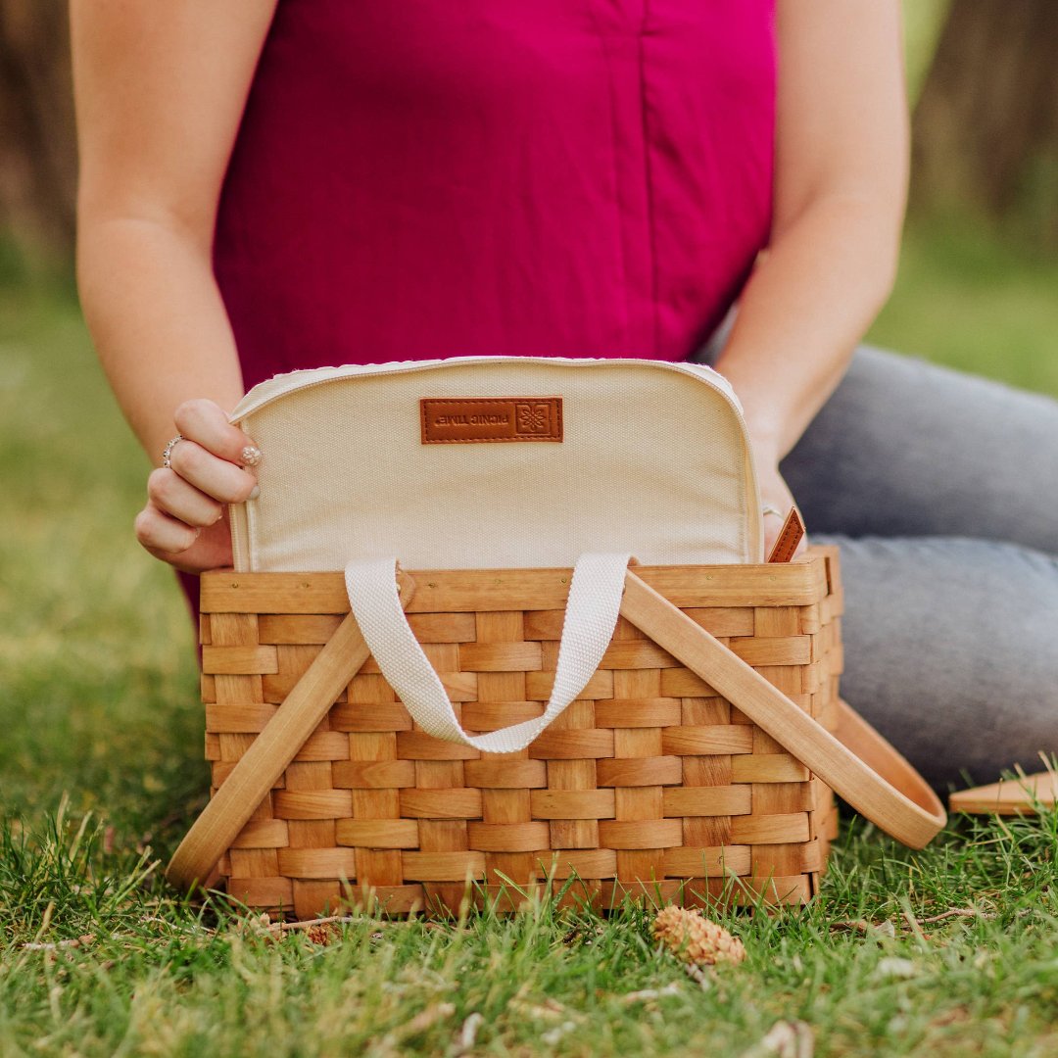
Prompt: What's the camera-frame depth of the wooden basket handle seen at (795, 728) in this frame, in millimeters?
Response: 985 mm

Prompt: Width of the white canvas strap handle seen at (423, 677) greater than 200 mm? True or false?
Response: False

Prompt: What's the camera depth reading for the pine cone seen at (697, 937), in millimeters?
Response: 950 mm

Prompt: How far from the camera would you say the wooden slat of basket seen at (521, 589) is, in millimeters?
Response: 986 mm

